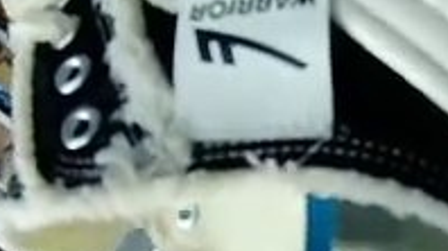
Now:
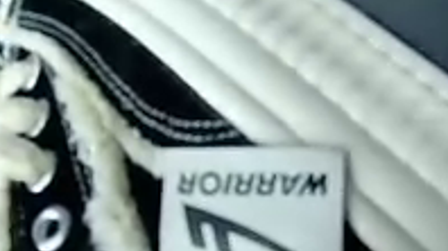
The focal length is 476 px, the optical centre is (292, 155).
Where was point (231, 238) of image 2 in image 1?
[234, 50]
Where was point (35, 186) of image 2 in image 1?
[58, 44]
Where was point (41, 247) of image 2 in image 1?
[62, 90]
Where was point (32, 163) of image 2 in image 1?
[57, 26]
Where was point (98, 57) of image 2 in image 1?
out of view
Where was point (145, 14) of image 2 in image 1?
out of view
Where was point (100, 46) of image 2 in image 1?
out of view
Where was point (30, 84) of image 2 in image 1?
out of view
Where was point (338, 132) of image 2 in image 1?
out of view
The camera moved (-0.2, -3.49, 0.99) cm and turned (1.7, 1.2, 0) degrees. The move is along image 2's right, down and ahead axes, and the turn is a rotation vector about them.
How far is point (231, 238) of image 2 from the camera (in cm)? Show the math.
In image 1: (234, 50)
Lens distortion: small
With the camera's turn undone = (234, 50) rotated by (-1.7, -1.2, 0) degrees = (224, 64)
Disparity in y = 64 - 238 = -174 px
Pixels from centre = 64 - 155 = -91 px
Depth = (focal length × move down - pixels from centre × move ahead) / disparity = (476 × (-3.49) - (-91) × 0.99) / (-174) = (-1661.24 - (-90.09)) / (-174) = -1571.15 / (-174) = 9.0 cm
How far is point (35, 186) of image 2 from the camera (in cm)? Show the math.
In image 1: (58, 44)
Lens distortion: too large to triangulate
Depth ≈ 10.8 cm
